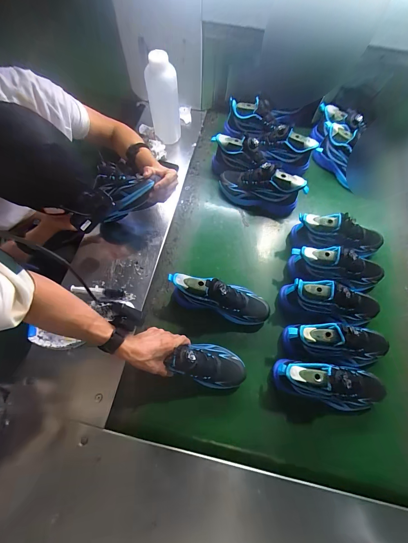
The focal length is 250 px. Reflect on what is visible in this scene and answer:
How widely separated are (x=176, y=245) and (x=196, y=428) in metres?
0.491

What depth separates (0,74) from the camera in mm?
538

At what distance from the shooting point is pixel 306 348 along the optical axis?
591 mm

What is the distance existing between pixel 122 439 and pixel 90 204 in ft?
1.717

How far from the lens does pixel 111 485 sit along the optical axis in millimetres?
513

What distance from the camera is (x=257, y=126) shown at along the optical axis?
0.878 m

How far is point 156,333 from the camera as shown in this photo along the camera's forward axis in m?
0.536

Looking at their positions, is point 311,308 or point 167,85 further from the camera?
point 167,85

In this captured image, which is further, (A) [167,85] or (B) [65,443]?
(A) [167,85]

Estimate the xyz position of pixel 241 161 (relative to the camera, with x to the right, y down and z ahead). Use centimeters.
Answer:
(11.9, -34.6, 78.1)

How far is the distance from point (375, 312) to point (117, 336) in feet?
2.126

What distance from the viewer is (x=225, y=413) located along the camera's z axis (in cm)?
59.8

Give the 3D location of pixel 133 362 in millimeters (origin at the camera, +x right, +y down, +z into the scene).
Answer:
(-138, 178, 483)

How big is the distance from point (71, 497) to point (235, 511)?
33.1 centimetres

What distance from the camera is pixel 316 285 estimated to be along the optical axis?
606 mm

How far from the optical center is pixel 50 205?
521 mm

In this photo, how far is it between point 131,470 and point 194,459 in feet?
0.441

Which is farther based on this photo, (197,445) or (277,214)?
(277,214)

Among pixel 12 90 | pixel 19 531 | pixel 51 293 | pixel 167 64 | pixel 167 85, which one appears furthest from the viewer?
pixel 167 85

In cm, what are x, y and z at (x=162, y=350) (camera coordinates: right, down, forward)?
(-8.5, 16.1, 50.5)

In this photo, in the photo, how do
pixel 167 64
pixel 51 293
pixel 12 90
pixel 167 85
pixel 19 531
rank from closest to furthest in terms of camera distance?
pixel 51 293 → pixel 19 531 → pixel 12 90 → pixel 167 64 → pixel 167 85

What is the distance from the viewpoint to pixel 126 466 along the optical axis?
0.527m

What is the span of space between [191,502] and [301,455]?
262 millimetres
